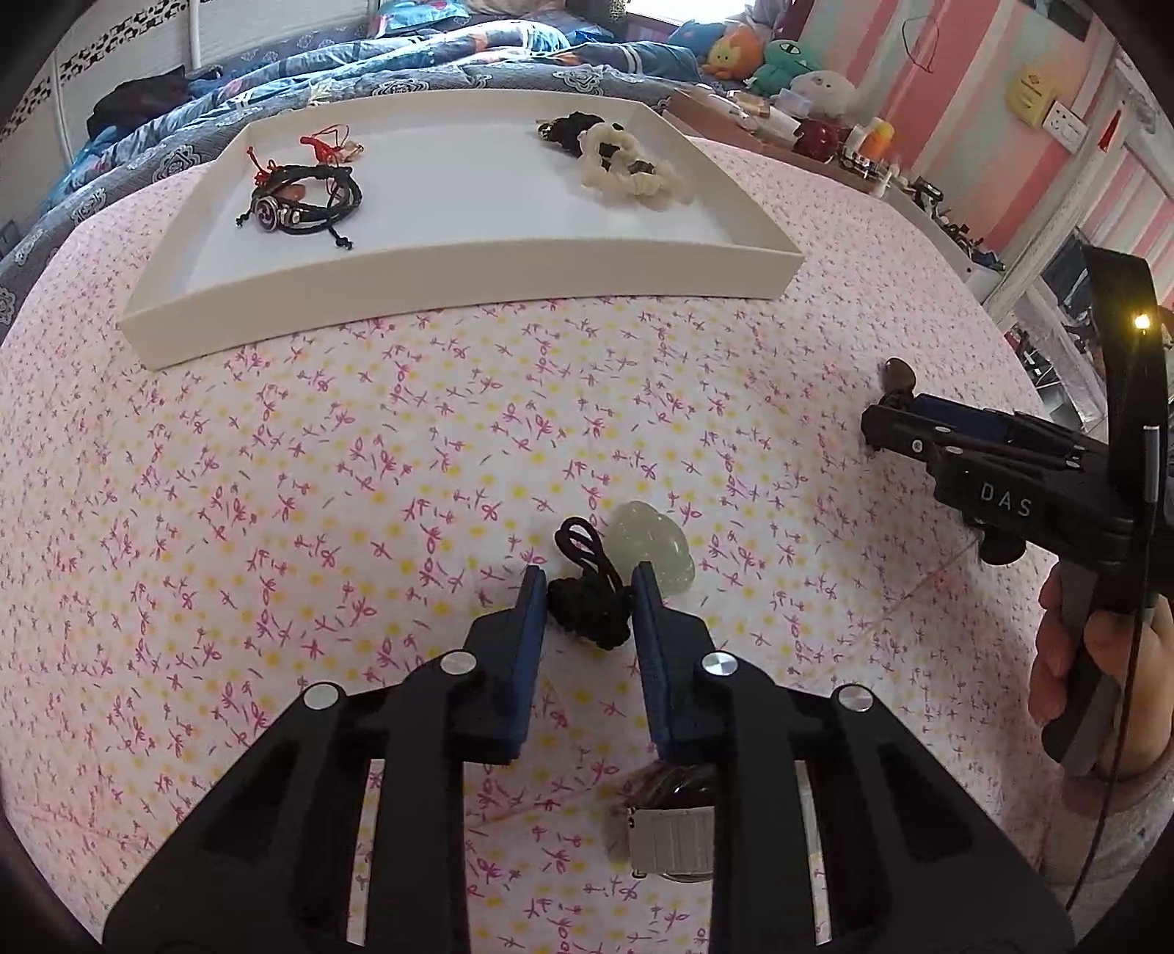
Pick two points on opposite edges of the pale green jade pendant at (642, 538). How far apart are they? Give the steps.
Real size ~ 3.5 cm
Edge pixels: (620, 504), (678, 595)
Apparent size = sqrt((678 - 620)**2 + (595 - 504)**2) = 108 px
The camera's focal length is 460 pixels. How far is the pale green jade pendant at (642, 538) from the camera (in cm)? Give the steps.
Depth = focal length * real size / apparent size = 460 * 3.5 / 108 = 14.9 cm
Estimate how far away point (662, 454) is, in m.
0.163
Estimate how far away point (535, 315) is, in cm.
18.4
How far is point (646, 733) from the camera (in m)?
0.115
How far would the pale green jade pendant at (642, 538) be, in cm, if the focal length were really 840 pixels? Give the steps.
Depth = focal length * real size / apparent size = 840 * 3.5 / 108 = 27.2 cm
